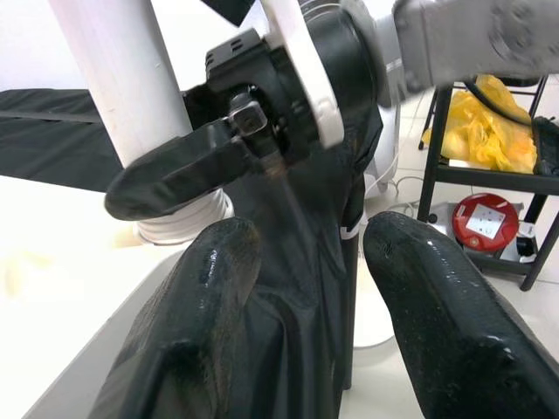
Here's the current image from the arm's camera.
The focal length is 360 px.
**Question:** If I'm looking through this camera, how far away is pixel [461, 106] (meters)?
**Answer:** 0.851

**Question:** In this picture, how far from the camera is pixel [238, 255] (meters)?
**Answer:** 0.082

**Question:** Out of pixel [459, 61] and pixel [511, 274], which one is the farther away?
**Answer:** pixel [511, 274]

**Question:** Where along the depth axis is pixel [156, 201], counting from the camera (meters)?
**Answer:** 0.142

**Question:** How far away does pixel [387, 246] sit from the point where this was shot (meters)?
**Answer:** 0.086

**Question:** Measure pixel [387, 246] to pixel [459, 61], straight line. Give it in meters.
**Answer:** 0.094

